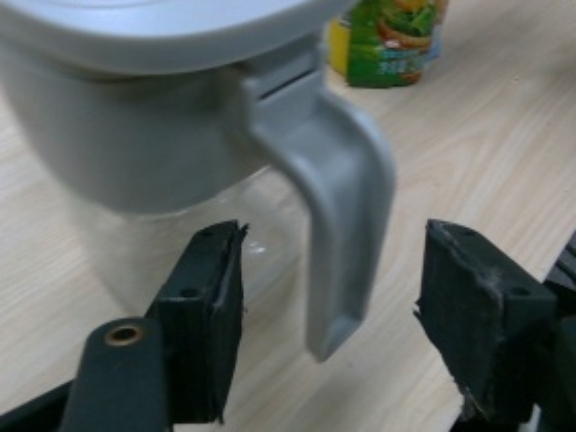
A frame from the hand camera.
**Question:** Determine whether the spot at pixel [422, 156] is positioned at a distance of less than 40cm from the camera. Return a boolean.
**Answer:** True

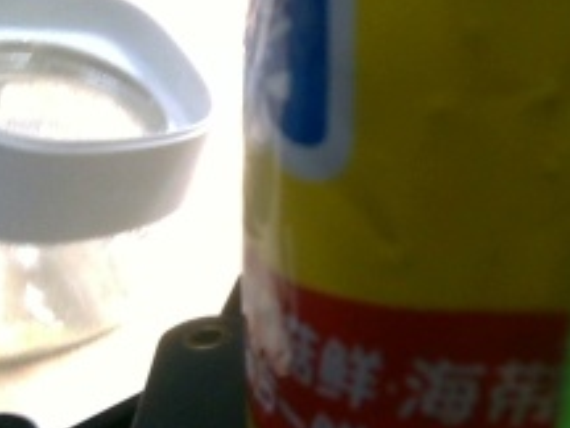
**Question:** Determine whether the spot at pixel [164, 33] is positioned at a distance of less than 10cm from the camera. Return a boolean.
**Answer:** False

